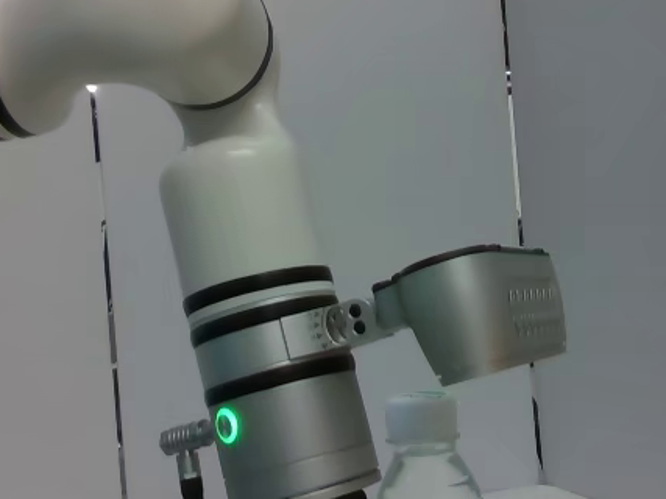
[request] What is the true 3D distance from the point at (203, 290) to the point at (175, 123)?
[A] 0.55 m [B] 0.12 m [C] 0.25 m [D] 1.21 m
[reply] A
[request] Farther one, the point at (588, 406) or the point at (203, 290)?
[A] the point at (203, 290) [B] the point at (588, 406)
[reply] B
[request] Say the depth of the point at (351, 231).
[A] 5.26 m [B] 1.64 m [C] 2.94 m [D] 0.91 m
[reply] D
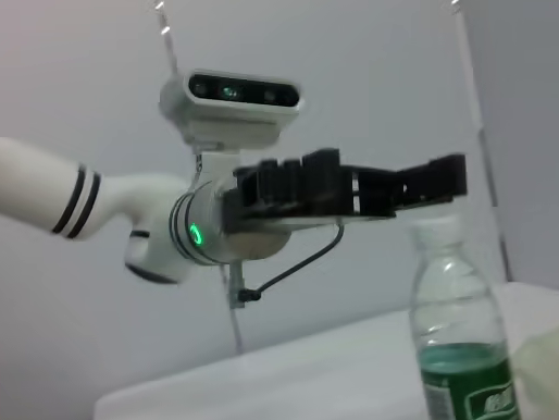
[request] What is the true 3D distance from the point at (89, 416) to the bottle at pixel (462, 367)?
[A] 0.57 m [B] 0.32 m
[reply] A
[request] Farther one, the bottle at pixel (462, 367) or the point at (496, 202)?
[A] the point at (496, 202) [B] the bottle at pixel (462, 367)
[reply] A
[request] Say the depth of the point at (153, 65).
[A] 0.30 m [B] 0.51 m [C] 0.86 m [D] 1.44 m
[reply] C
